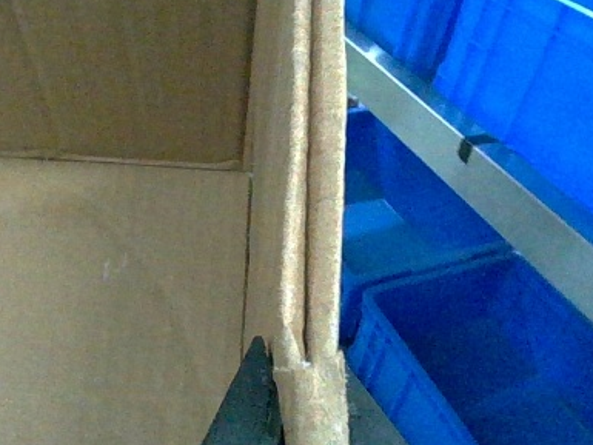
### How far back from the lens is point column 194, row 384? Answer in a sentence.
The depth of point column 194, row 384 is 0.248 m.

### What's the distance from my viewpoint to point column 281, row 337? Answer in a sentence.
The z-distance from the camera to point column 281, row 337 is 0.079 m.

### Point column 538, row 108 to point column 458, row 159, how far? Answer in a sentence.
The distance of point column 538, row 108 from point column 458, row 159 is about 0.093 m.

### Seen from the camera, which is farther off, point column 458, row 159 or point column 284, row 151? Answer in a sentence.
Between point column 458, row 159 and point column 284, row 151, the object deeper in the scene is point column 458, row 159.

### Checking: how far is point column 575, row 165 from my camera right now? Answer in a sentence.
In camera coordinates, point column 575, row 165 has a depth of 0.620 m.

### Camera distance of point column 538, row 108? Answer in a sentence.
In this image, the depth of point column 538, row 108 is roughly 0.641 m.

